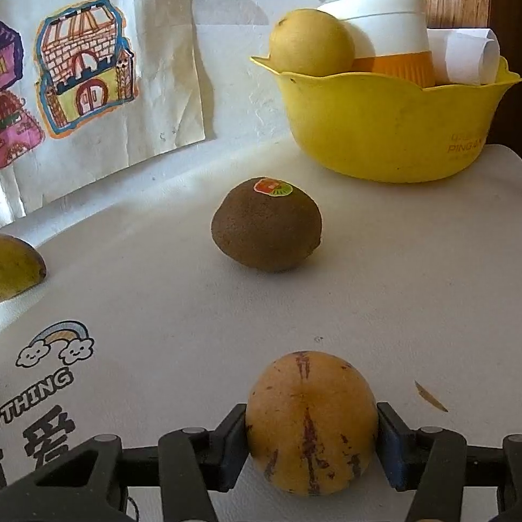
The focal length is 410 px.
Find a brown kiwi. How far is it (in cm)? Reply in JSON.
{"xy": [267, 224], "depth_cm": 21.3}
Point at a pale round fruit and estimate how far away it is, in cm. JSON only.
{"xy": [312, 409], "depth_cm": 11.0}
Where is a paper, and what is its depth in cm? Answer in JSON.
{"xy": [31, 73], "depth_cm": 20.3}
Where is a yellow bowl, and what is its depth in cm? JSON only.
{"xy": [363, 124], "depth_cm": 24.6}
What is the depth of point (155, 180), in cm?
33.1
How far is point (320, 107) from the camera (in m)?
0.248
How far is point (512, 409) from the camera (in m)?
0.166
